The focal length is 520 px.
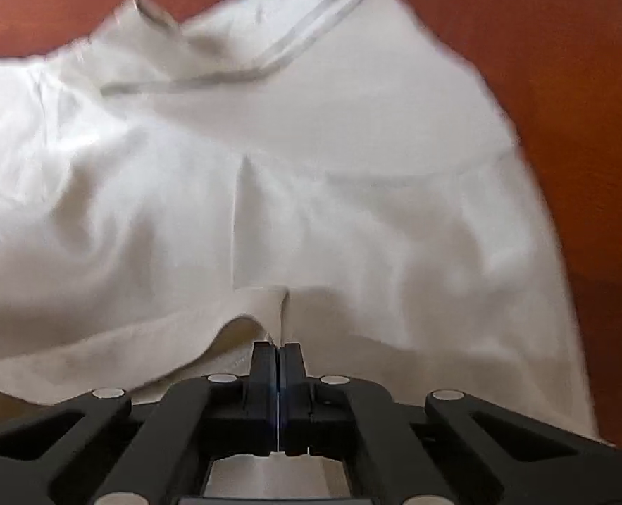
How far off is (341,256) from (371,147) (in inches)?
2.04

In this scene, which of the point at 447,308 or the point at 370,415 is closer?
the point at 370,415

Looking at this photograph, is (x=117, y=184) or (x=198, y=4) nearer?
(x=117, y=184)

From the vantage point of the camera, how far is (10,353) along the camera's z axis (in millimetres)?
203

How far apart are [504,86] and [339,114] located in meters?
0.083

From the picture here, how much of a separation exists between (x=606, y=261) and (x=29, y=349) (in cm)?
25.0

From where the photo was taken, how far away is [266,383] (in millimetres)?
99

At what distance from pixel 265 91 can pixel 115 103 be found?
0.255 ft

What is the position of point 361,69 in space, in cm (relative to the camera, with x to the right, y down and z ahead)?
(2.5, -8.7, 23.8)

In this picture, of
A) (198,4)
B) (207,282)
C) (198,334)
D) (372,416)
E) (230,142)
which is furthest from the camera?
(198,4)

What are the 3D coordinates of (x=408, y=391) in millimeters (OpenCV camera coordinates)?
(35, 49, 178)

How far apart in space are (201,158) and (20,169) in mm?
103

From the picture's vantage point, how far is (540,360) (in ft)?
0.566

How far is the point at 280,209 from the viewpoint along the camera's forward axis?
0.701 ft

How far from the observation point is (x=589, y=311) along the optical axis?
187 mm

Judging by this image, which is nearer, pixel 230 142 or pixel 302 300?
pixel 302 300

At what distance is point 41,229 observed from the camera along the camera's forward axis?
0.727 ft

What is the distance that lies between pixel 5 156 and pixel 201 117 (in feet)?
0.377

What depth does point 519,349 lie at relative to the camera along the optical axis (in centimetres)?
17.6

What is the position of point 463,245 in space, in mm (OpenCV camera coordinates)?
(59, -2, 195)

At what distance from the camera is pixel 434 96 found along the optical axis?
224 mm

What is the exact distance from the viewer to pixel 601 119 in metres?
0.219

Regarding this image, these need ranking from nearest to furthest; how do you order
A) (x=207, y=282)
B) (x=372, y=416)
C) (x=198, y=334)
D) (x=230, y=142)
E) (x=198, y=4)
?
(x=372, y=416)
(x=198, y=334)
(x=207, y=282)
(x=230, y=142)
(x=198, y=4)
